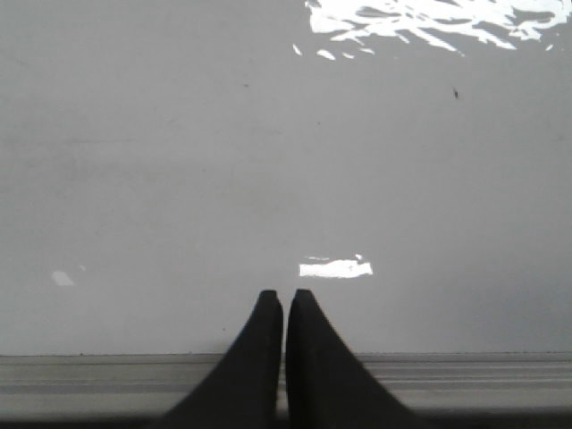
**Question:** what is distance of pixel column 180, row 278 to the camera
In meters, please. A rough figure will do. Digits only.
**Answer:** 0.15

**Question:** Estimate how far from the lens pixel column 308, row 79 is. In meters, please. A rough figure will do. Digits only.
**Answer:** 0.16

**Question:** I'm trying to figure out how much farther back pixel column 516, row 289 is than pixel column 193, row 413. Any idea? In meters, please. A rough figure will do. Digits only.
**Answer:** 0.09

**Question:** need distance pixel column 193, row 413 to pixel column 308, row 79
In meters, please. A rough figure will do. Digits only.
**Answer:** 0.12

